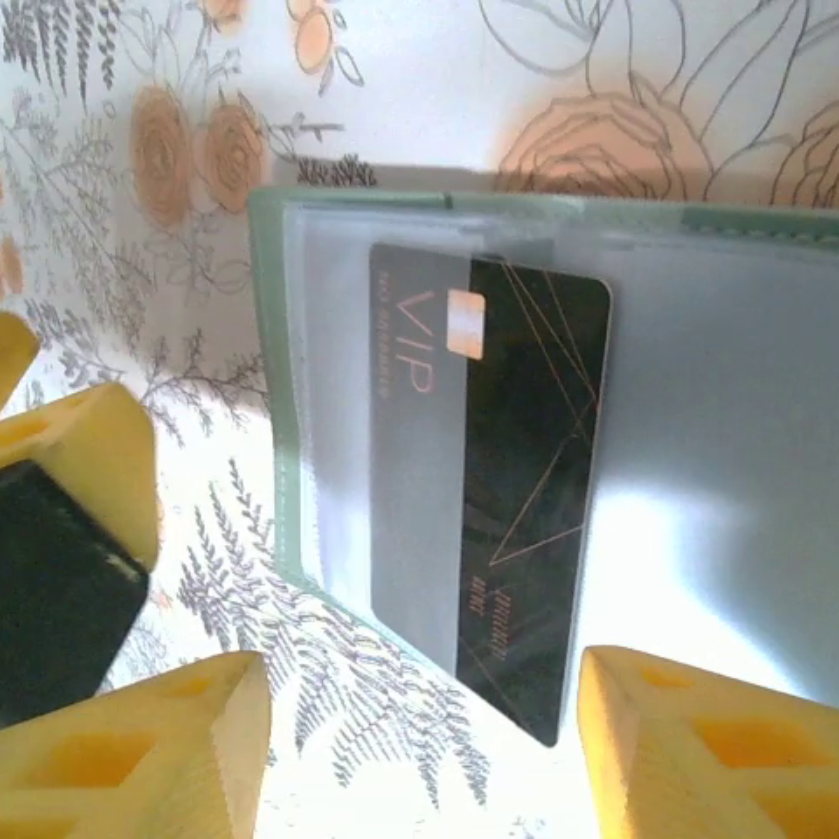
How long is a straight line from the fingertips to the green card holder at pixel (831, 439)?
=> 2.4 in
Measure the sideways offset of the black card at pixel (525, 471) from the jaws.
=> right by 0.7 in
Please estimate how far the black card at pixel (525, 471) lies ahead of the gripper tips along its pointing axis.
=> 1.2 in
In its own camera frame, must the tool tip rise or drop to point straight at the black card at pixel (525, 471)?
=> up
